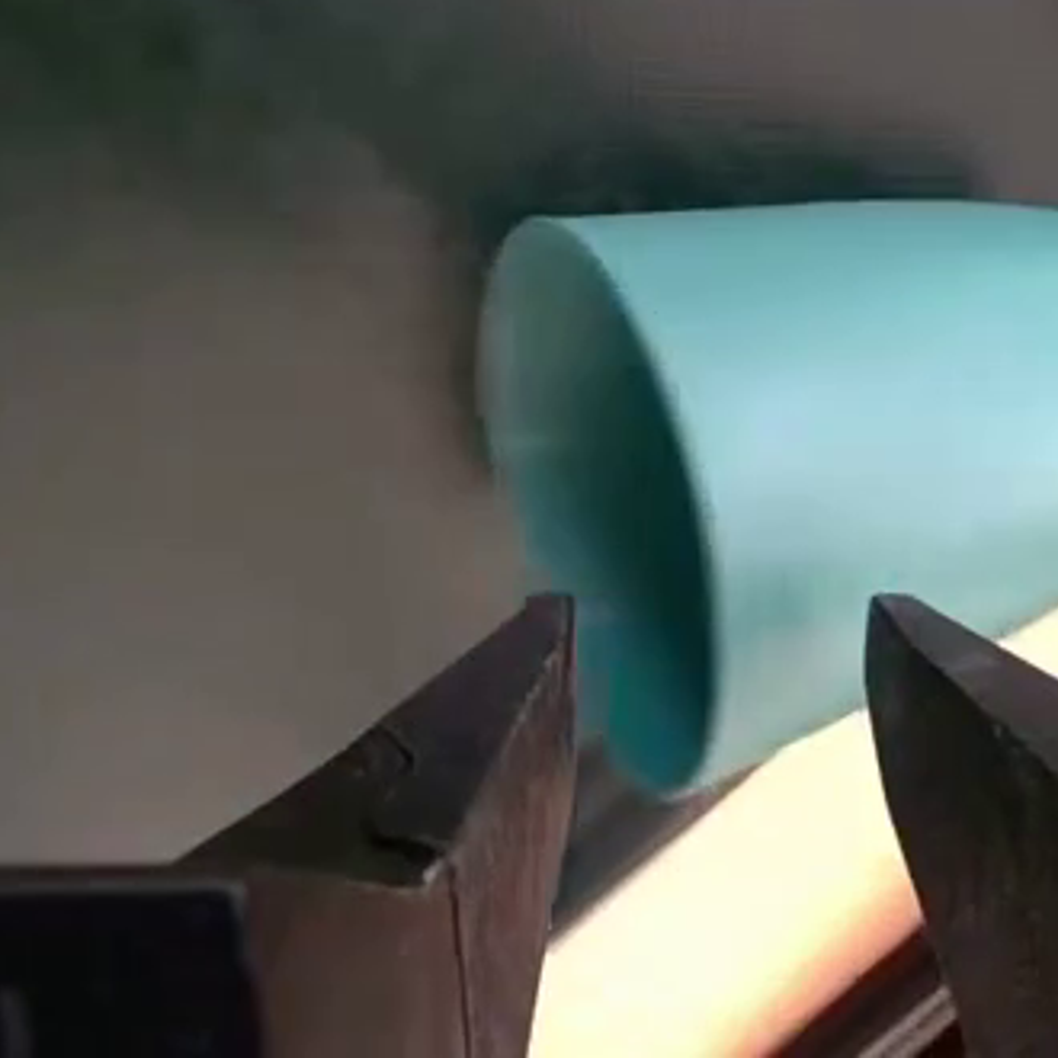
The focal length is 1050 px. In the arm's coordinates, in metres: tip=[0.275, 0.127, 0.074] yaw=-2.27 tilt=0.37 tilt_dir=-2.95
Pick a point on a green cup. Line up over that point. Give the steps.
Green cup: pixel (835, 402)
Going straight down, the gripper lands at: (716, 597)
Gap right in the picture: about 0.019 m
Gap up in the picture: about 0.015 m
Picture right, in the arm's axes = (cos(yaw), sin(yaw)) = (cos(-2.27), sin(-2.27)) = (-0.644, -0.765)
Picture up, in the arm's axes = (-sin(yaw), cos(yaw)) = (0.765, -0.644)
Move = gap right * picture right + gap up * picture up = 0.019 * (-0.644, -0.765) + 0.015 * (0.765, -0.644) = (-0.001, -0.024) m
New position = tip + move = (0.275, 0.127) + (-0.001, -0.024) = (0.274, 0.103) m
Length of the move = sqrt((-0.001)^2 + (-0.024)^2) = 0.024 m
Lined up before moving (within 0.02 m)? 0.024 >= 0.02, so no
